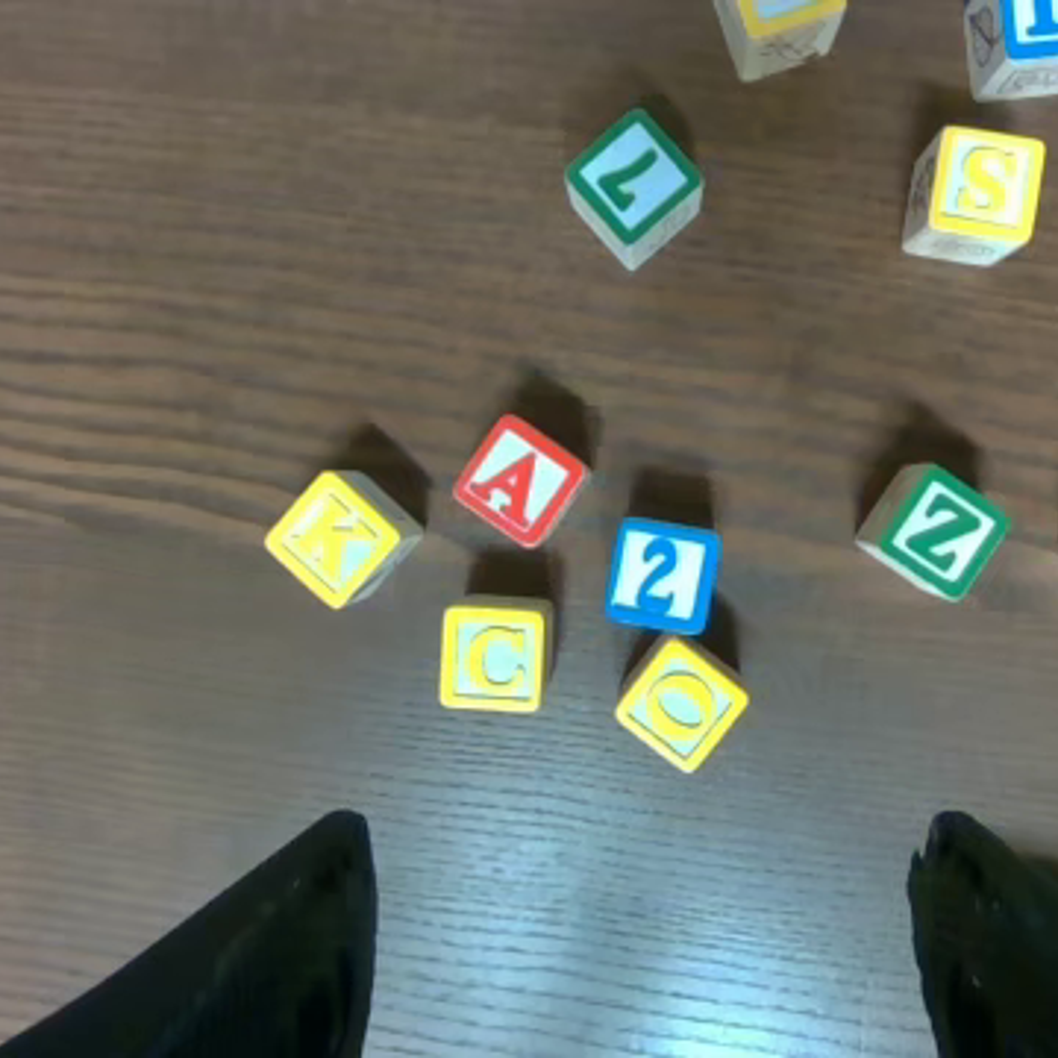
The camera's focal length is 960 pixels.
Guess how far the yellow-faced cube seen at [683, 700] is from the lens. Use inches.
11.0 inches
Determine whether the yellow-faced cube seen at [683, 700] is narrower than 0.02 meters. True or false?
False
